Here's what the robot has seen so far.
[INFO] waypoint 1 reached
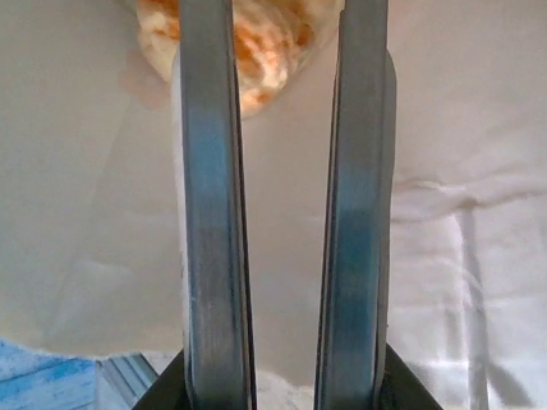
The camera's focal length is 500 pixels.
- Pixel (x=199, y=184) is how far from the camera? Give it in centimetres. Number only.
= 7.9
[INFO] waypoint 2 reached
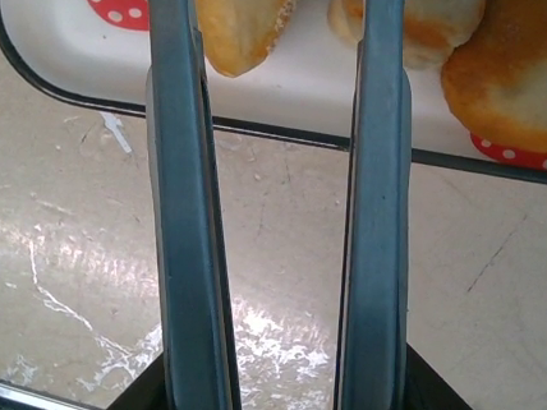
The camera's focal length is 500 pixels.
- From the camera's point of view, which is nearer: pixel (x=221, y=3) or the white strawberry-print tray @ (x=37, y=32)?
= pixel (x=221, y=3)
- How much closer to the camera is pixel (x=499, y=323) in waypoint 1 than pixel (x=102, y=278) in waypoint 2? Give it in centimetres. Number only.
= 3.8
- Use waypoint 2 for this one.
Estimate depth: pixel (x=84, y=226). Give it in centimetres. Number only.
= 25.2
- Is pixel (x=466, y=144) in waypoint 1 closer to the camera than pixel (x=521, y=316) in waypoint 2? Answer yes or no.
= Yes
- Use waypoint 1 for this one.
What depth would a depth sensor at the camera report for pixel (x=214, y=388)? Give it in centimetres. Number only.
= 7.6
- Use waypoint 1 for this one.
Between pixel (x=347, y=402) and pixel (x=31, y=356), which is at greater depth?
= pixel (x=31, y=356)
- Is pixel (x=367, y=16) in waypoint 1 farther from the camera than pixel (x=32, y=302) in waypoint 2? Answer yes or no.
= No
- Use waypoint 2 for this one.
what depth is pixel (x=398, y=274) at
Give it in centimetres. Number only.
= 8.1
